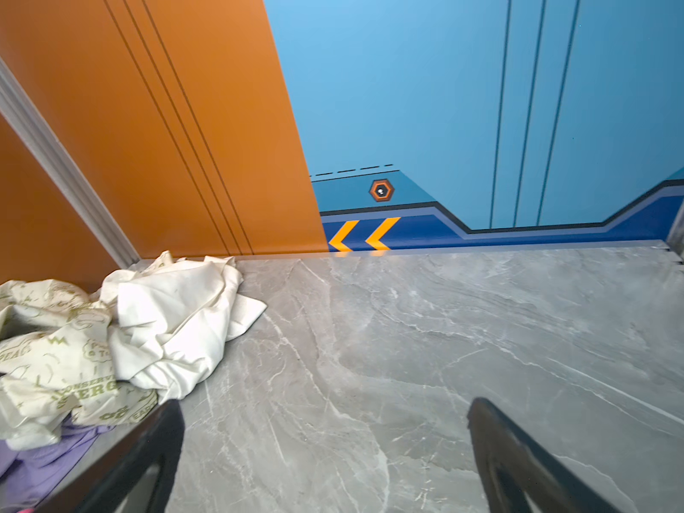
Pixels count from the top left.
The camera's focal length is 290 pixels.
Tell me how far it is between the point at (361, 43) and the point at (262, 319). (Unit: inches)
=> Around 17.5 inches
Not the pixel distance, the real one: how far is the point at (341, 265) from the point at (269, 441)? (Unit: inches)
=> Around 12.3 inches
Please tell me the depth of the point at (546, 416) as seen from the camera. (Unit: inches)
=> Around 12.5 inches
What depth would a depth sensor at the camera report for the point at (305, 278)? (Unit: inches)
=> Around 22.6 inches
